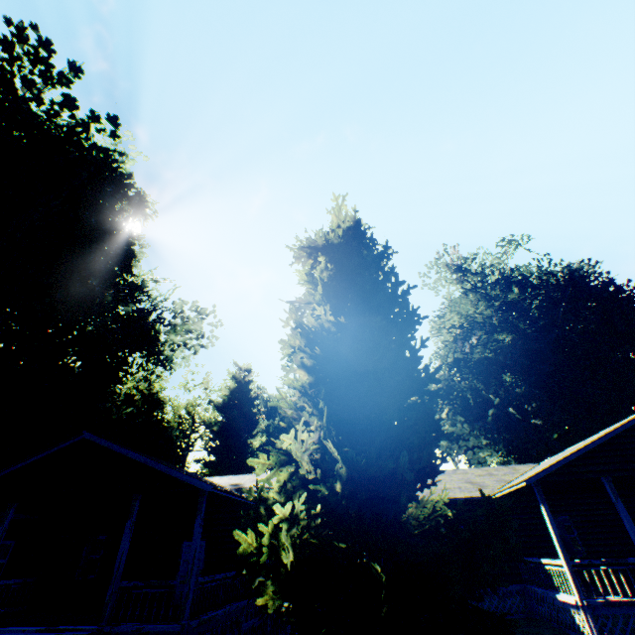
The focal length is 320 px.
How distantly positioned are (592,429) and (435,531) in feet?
93.7

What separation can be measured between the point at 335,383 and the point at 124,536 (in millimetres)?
9072

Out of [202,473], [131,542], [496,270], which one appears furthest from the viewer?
[202,473]

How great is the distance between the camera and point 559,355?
2925 cm

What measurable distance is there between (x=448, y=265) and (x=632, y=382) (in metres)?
22.0

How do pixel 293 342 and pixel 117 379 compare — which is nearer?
pixel 293 342

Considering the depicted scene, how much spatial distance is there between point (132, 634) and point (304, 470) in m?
8.62

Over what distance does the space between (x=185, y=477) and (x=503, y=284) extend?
1163 inches

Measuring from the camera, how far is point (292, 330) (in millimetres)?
8875

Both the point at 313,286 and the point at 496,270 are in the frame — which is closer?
the point at 313,286

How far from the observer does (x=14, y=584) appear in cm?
1468

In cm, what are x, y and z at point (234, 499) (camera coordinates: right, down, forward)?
(-322, 708, 1234)

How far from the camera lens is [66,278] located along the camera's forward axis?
62.3 feet

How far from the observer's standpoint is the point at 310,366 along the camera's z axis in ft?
26.8

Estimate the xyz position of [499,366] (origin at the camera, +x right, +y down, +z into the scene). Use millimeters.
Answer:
(15949, 4302, 27812)

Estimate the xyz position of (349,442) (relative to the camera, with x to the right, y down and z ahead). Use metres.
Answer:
(0.79, 3.04, 7.75)

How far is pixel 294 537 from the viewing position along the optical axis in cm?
560

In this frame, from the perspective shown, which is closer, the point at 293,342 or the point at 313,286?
the point at 293,342

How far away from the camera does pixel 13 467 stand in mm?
12078

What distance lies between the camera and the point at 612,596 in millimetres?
10148

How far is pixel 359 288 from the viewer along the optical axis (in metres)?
8.89

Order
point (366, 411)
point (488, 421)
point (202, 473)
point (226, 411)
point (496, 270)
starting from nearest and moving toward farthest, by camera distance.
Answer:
point (366, 411) → point (488, 421) → point (496, 270) → point (202, 473) → point (226, 411)

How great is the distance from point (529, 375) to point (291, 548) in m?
28.4
